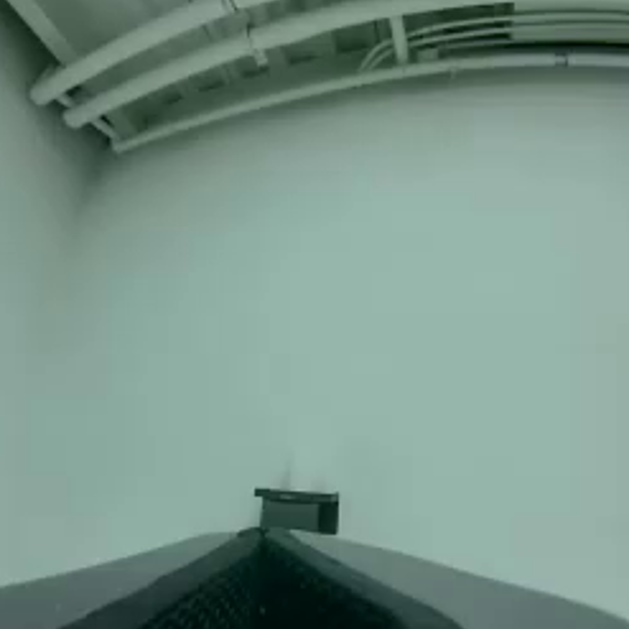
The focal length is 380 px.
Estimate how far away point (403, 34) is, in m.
1.013
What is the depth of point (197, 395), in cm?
103.8
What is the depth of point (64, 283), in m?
1.400
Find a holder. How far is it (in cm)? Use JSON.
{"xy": [299, 510], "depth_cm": 80.2}
